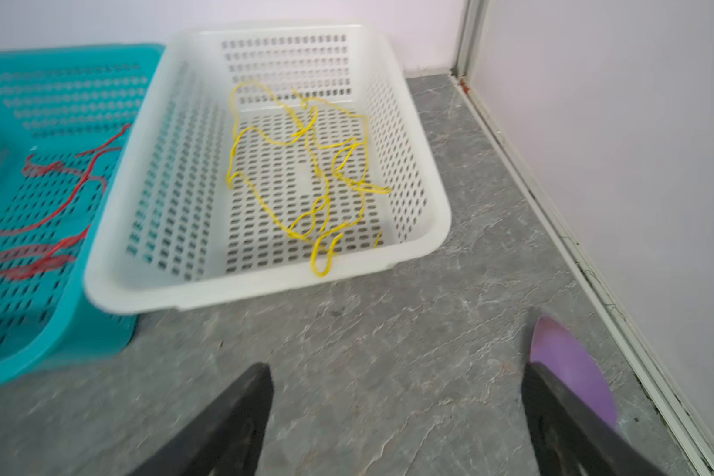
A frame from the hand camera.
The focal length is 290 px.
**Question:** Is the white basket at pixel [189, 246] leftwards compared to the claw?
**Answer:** yes

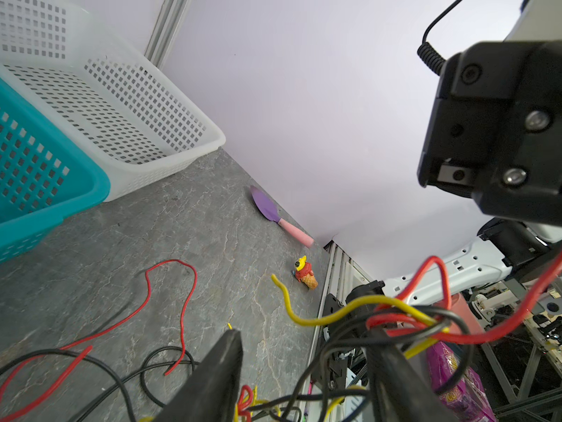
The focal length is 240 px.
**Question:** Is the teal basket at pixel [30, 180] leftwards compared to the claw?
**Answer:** yes

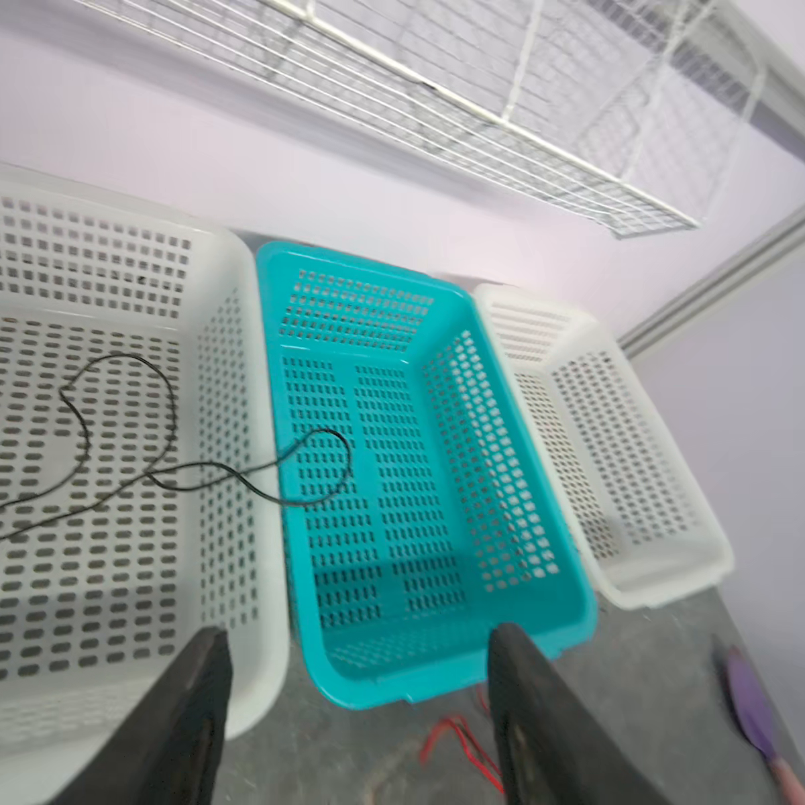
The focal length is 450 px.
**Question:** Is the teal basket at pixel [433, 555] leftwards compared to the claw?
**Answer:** no

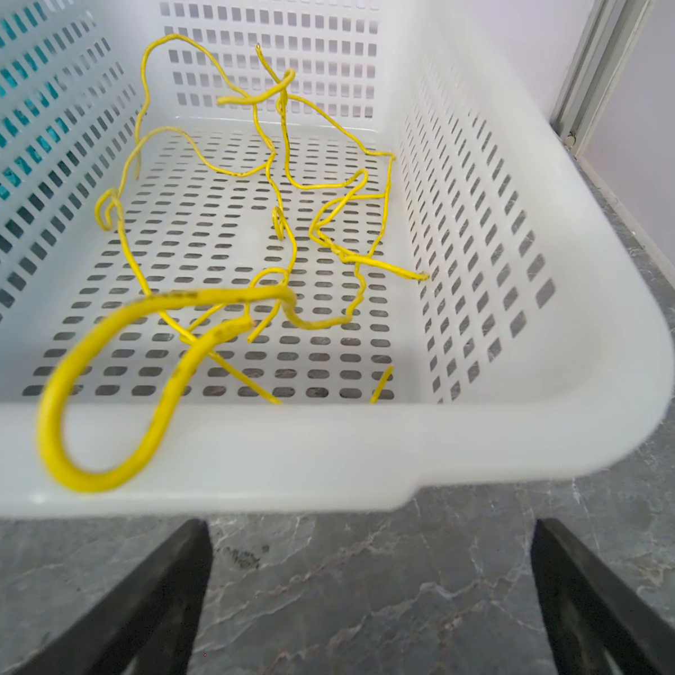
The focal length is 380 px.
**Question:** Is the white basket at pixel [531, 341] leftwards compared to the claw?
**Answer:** no

